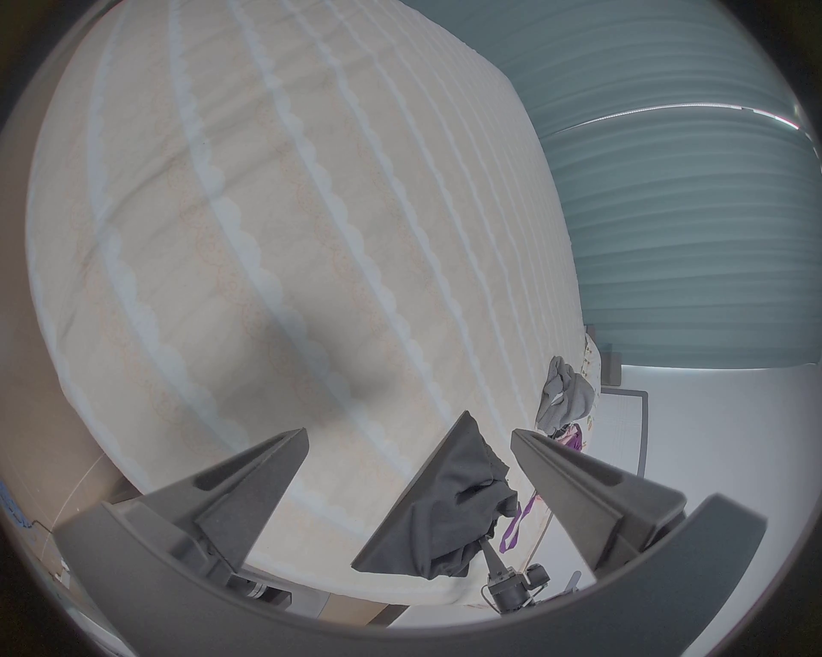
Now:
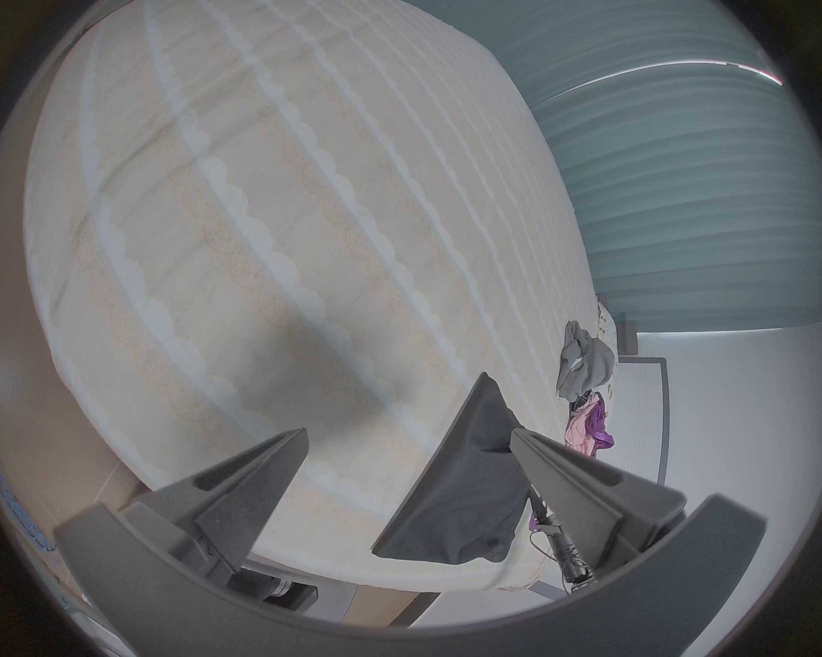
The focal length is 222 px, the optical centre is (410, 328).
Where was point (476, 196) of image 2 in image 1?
[477, 242]
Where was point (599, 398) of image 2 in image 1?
[577, 430]
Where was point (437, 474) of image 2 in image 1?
[415, 502]
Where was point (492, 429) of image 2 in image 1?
[468, 464]
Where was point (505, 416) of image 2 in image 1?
[482, 451]
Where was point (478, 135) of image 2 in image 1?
[487, 176]
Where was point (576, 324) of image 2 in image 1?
[560, 359]
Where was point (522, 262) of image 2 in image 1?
[514, 304]
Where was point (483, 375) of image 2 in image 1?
[465, 413]
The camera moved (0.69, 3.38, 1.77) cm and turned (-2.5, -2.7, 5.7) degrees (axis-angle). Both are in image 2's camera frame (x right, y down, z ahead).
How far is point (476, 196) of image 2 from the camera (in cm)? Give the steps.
Same point in image 1: (477, 242)
Lens distortion: too large to triangulate
Depth by eye ~ 26.6 cm
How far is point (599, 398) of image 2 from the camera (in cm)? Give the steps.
Same point in image 1: (577, 430)
Lens distortion: too large to triangulate
Depth by eye ~ 56.7 cm
